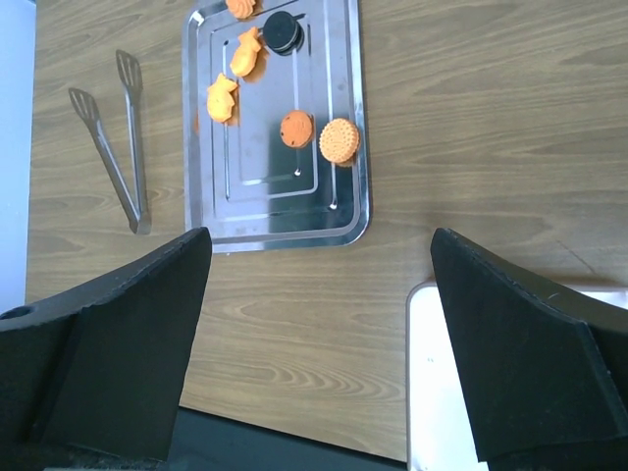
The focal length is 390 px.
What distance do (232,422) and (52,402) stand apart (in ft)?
1.487

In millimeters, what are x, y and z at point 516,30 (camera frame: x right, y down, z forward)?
(208, -217, 399)

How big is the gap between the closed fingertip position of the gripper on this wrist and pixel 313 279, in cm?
30.2

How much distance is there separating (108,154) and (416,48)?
1.703 ft

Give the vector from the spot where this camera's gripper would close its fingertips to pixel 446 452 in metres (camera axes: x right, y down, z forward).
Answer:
(0.111, 0.167, 0.175)

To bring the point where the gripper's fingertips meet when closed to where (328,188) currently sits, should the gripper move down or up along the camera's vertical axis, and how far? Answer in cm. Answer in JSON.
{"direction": "up", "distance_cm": 7.5}

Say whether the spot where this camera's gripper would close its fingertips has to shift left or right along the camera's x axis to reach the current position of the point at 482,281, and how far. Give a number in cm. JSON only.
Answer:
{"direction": "right", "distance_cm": 4.9}

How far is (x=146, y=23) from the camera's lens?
0.662 m

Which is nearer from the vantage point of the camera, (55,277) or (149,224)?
(149,224)

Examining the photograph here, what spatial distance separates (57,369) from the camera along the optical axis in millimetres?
66

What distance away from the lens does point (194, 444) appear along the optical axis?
1.592ft

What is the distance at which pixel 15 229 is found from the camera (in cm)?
73.0

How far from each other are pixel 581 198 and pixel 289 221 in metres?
0.306

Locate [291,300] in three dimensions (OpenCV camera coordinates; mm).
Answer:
(-32, 75, 458)

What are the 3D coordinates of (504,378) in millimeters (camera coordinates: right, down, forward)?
(48, 36, 98)

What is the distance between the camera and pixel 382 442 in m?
0.390

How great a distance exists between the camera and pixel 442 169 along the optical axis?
40.9 centimetres

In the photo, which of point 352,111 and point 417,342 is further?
point 352,111

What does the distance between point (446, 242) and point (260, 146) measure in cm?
41.3

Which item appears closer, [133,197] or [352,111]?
[352,111]

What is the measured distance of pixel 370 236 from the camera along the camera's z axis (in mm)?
430

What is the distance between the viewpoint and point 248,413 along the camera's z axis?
460mm

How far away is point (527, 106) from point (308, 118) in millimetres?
244

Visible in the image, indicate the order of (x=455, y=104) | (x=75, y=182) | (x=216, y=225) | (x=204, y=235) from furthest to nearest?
(x=75, y=182), (x=216, y=225), (x=455, y=104), (x=204, y=235)

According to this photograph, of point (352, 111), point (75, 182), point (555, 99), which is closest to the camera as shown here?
point (555, 99)

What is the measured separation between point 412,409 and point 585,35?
0.394 metres

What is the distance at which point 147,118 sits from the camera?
0.620 meters
